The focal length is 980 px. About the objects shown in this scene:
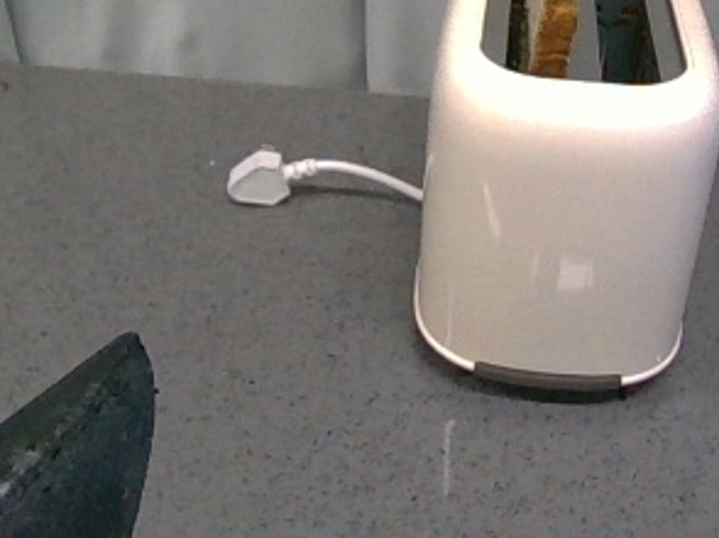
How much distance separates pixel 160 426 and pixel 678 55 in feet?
0.963

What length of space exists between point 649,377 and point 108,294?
0.292 meters

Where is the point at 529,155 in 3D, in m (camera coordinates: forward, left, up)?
(0.397, -0.070, 0.047)

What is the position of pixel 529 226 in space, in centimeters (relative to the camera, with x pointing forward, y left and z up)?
(41.7, -7.4, 1.9)

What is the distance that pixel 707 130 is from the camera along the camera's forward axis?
395 mm

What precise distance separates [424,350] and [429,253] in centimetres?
6.6

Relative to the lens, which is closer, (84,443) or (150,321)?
(84,443)

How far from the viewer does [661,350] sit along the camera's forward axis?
0.466 m

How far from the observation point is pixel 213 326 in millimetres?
528

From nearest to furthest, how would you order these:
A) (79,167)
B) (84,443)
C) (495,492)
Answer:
(84,443), (495,492), (79,167)

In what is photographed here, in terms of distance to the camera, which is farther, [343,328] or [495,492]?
[343,328]

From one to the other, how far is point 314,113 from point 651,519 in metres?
0.390

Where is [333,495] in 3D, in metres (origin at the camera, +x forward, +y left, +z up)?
(0.440, 0.010, -0.098)

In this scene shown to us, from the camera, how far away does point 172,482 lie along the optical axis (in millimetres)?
448

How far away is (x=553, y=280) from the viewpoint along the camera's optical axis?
432 mm

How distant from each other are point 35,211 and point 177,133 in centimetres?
11.5

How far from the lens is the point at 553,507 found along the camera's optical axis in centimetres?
43.2

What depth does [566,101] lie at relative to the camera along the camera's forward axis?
1.271ft

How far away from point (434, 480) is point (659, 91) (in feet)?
0.649

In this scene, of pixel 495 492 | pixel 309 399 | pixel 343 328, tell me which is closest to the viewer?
pixel 495 492

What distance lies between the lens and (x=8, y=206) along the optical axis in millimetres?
623

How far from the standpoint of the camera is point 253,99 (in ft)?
2.376

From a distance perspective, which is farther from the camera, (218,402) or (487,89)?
(218,402)
